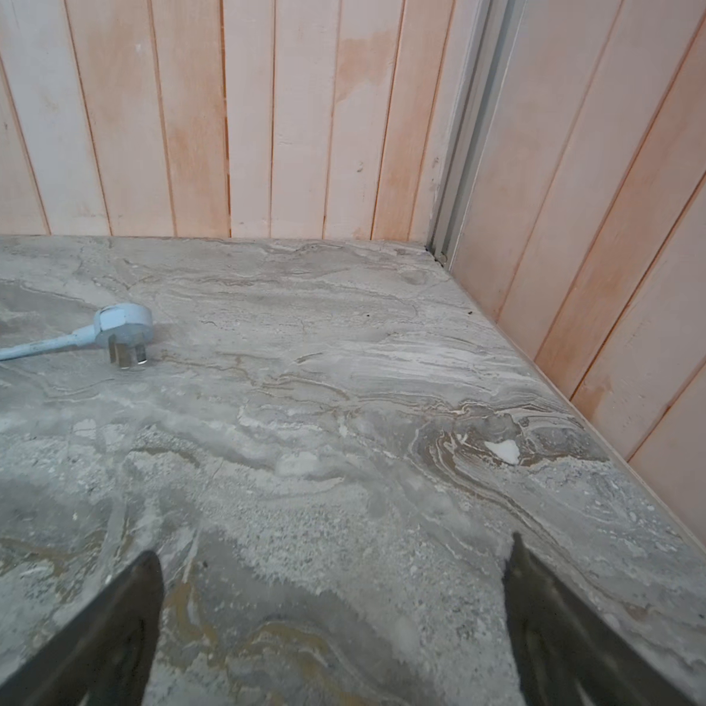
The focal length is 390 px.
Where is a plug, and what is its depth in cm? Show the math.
Pixel: (122, 322)
Opposite edges: (120, 303), (128, 366)
Size in pixels = √((128 - 120)² + (366 - 303)²) = 64 px
True size ≈ 4.1 cm
Distance from the camera = focal length × true size / size in pixels = 390 × 4.1 / 64 = 25.0 cm
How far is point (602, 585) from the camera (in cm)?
19.1
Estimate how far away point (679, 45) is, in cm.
26.2
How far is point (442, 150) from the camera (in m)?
0.481
